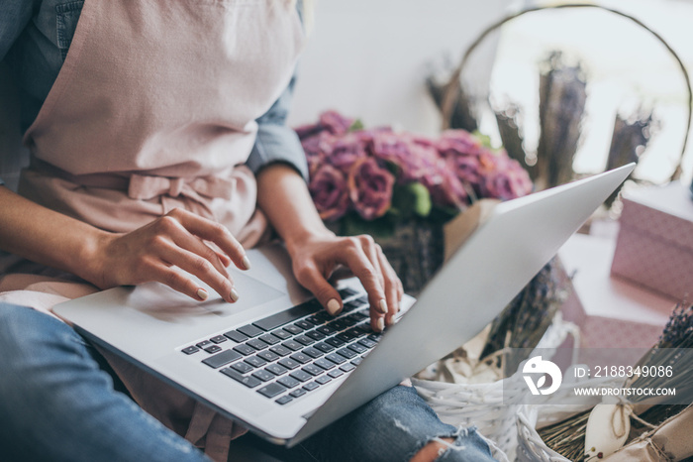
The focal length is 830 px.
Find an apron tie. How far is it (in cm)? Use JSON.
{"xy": [179, 187], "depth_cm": 82.6}
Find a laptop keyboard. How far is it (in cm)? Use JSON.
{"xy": [292, 347], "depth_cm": 70.5}
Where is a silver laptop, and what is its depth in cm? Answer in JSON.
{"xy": [317, 347], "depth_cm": 71.5}
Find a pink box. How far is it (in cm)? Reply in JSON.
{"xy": [609, 298], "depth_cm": 105.5}
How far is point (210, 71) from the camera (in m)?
0.793
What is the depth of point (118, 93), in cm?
75.1
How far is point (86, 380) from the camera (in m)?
0.635
